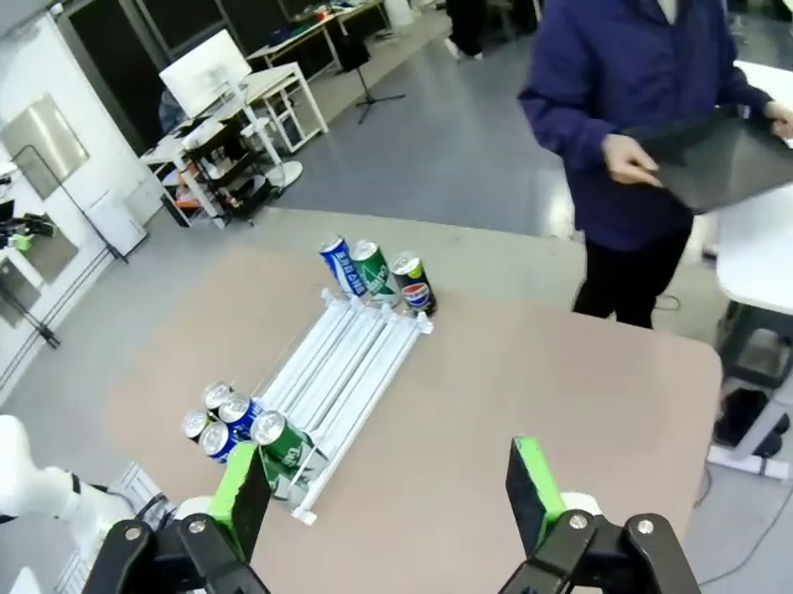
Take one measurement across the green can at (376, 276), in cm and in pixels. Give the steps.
Physical size ~ 13.3 cm
Edges: (359, 240), (391, 305)
Size in pixels = sqrt((391 - 359)**2 + (305 - 240)**2) = 72 px
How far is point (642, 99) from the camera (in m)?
0.584
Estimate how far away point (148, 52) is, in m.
3.543
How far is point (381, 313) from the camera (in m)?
0.792
